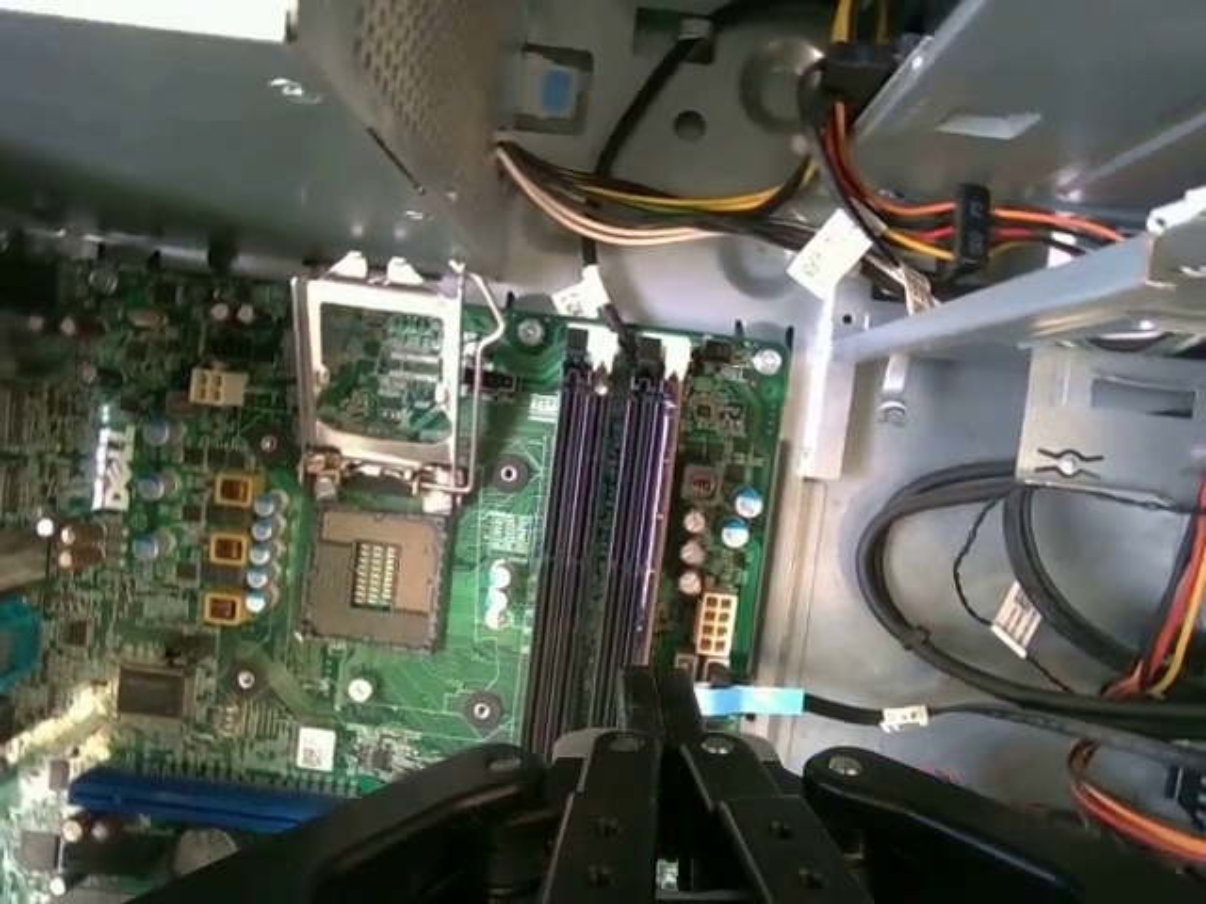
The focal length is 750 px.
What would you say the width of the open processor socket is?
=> 4.1 centimetres
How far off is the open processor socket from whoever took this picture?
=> 23.0 centimetres
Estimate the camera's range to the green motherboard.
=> 22.8 centimetres
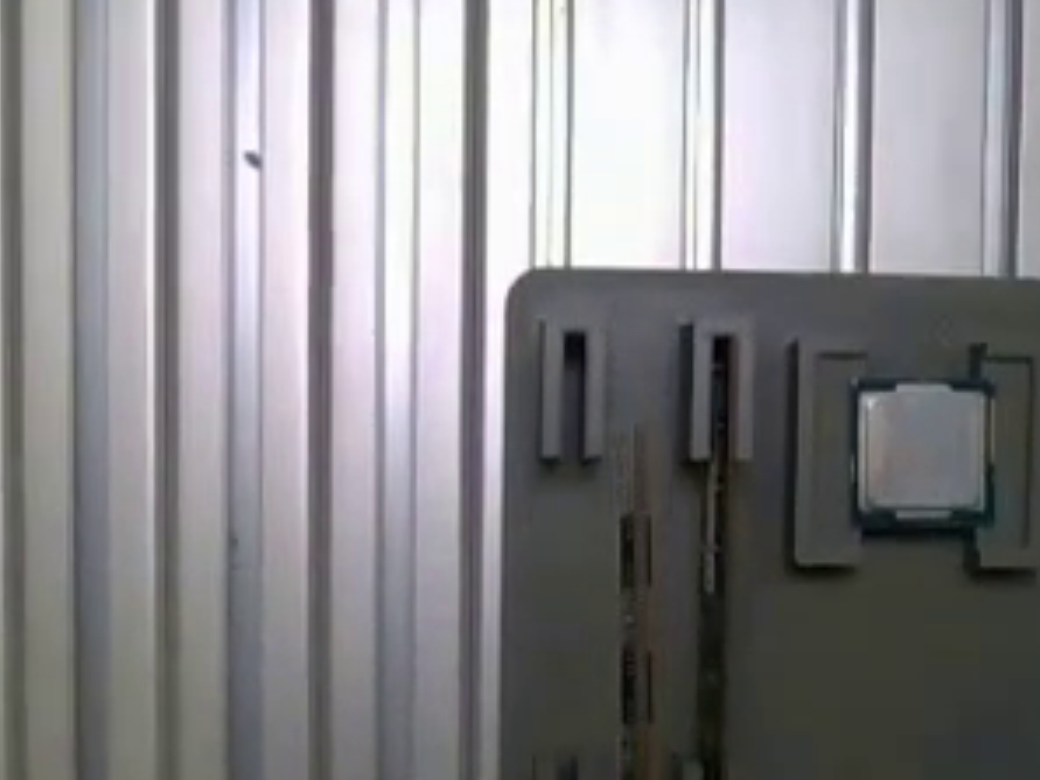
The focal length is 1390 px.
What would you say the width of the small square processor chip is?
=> 3.3 centimetres
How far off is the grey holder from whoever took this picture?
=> 35.9 centimetres
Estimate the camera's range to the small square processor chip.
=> 34.3 centimetres
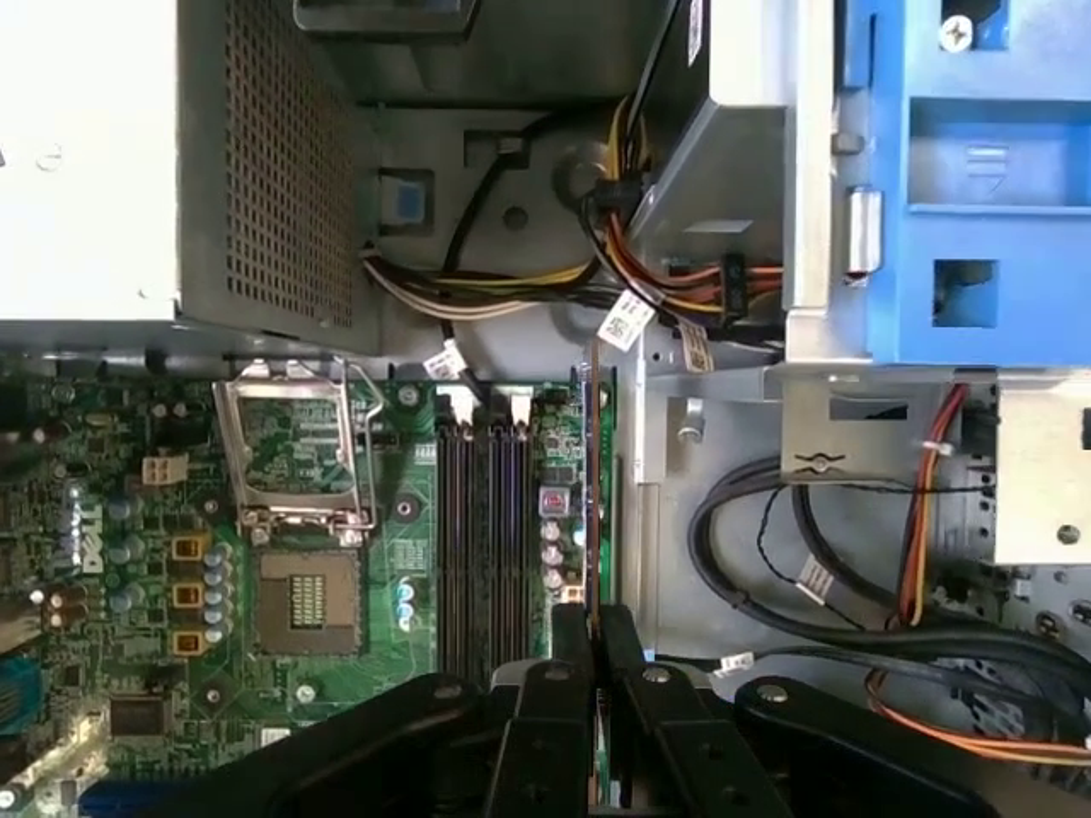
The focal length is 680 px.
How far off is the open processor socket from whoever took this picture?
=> 26.1 centimetres
